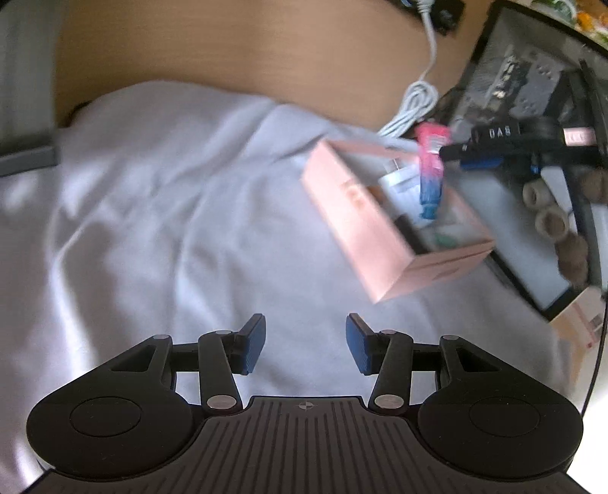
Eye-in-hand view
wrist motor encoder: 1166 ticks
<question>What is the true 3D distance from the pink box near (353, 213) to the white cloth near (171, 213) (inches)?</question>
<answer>Somewhere around 7.4 in.</answer>
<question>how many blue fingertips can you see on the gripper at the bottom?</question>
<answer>two</answer>
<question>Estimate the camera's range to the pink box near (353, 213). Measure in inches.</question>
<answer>Looks like 11.4 in.</answer>
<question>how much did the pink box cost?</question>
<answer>can't tell from the photo</answer>
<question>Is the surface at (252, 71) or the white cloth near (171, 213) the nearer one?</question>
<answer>The white cloth near (171, 213), I think.</answer>
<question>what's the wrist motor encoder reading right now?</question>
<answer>the wrist motor encoder reads 1166 ticks.</answer>
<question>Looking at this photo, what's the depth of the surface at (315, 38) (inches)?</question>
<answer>Maybe 12.0 in.</answer>
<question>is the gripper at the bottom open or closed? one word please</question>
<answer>open</answer>
